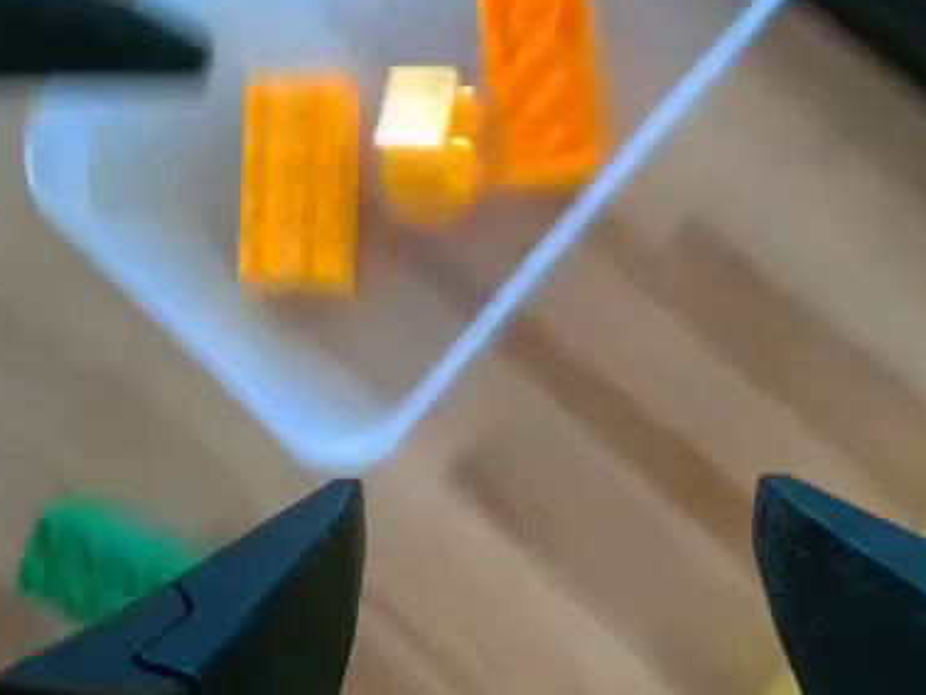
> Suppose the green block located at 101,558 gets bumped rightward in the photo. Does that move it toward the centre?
yes
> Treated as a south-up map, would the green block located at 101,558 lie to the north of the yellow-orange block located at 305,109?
yes
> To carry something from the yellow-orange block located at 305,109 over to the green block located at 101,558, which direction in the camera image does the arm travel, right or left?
left
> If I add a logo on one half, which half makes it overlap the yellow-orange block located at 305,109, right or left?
left
